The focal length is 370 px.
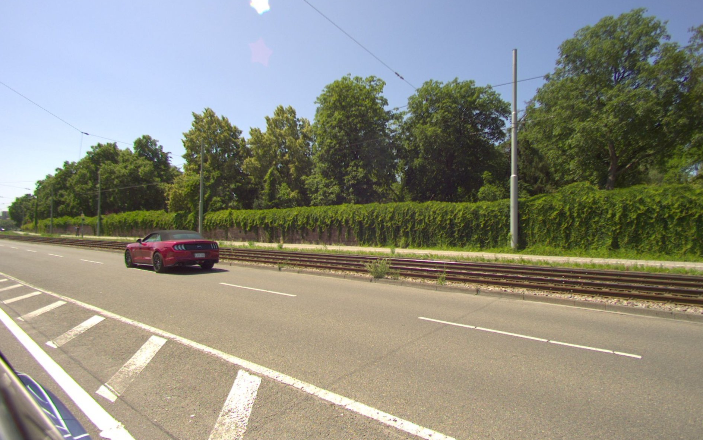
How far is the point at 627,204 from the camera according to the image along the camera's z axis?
16.7m

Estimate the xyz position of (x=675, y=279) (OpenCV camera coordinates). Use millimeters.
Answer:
(9572, 1713, 11137)

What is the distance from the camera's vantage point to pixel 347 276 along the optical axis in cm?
1105

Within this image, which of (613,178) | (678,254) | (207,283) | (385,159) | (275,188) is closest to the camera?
(207,283)

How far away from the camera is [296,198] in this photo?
40.8 metres

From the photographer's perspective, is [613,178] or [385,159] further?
[385,159]

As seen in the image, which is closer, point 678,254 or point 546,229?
point 678,254

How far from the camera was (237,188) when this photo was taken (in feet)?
138

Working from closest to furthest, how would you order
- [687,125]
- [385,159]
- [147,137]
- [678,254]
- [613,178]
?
1. [678,254]
2. [687,125]
3. [613,178]
4. [385,159]
5. [147,137]

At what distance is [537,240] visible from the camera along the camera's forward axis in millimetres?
18999

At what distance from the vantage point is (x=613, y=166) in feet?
82.0

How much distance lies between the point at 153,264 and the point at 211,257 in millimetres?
2896

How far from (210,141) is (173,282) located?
37.1m

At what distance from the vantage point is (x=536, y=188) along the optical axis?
42.5 m

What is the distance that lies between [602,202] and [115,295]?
19.3 m

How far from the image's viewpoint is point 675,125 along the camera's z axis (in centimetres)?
2077

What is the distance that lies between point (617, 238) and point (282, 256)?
52.5ft

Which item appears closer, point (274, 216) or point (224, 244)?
point (224, 244)

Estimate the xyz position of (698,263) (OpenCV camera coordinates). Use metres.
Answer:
(13.30, 1.60, 14.46)

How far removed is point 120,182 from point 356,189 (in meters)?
46.9

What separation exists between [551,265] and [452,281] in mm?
5757

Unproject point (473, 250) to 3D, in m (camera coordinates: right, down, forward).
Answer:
(6.69, 1.63, 20.55)

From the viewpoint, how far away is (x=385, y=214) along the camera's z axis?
81.5ft
